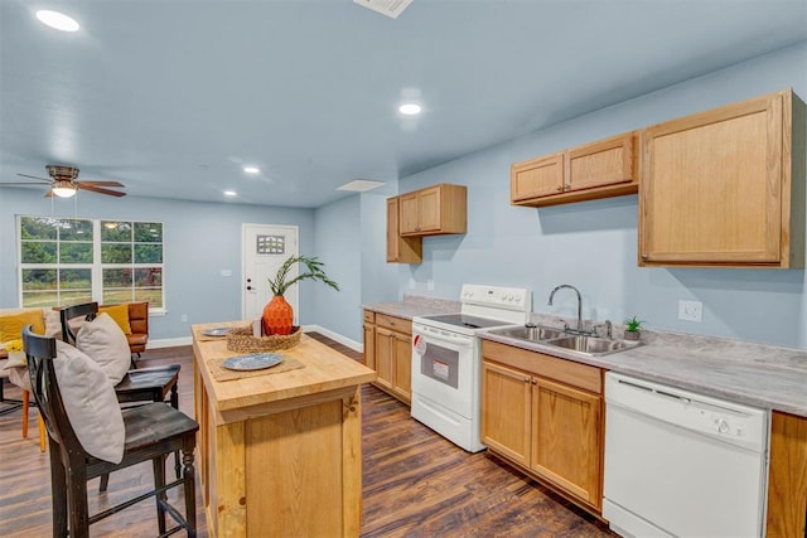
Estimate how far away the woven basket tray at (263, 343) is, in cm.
194.1
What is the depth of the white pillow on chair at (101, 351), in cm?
202.7
